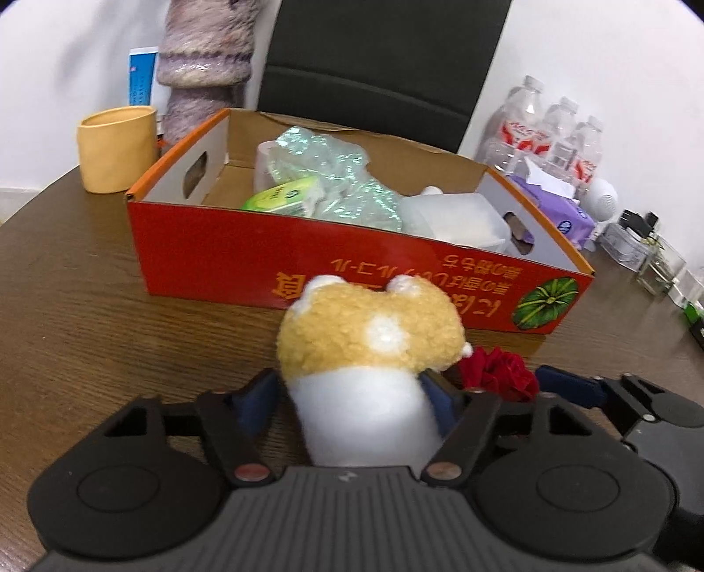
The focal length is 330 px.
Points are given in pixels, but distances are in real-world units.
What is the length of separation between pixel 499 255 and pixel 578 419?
5.19 inches

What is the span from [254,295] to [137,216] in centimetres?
8.5

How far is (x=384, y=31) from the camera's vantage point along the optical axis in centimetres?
27.8

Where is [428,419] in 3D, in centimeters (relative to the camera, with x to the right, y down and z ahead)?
(3.0, 4.7, 11.6)

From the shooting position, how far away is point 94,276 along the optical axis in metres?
0.186

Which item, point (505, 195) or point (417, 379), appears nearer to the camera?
point (417, 379)

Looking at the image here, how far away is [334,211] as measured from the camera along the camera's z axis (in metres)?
0.232

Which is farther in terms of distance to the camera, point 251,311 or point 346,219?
point 346,219

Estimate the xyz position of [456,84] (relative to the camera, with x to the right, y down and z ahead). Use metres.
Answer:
(0.126, -0.248, 0.314)

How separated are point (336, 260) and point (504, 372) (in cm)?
11.3

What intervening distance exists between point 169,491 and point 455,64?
42.4 centimetres

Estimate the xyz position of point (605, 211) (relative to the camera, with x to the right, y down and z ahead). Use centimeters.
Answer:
(47.1, -15.5, 45.5)

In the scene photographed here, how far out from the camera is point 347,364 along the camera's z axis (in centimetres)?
12.5

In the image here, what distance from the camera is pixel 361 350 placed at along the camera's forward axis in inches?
5.00

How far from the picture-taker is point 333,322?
13.0cm

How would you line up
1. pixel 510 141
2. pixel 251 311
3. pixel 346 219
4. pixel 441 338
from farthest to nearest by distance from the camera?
pixel 510 141 > pixel 346 219 > pixel 251 311 > pixel 441 338

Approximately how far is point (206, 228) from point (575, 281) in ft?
0.835

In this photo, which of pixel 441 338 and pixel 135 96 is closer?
pixel 441 338

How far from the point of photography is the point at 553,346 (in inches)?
9.88

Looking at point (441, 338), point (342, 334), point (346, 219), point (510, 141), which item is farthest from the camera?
point (510, 141)

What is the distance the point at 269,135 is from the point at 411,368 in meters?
0.313

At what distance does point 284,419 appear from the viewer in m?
0.154

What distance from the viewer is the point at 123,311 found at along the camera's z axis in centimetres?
17.3
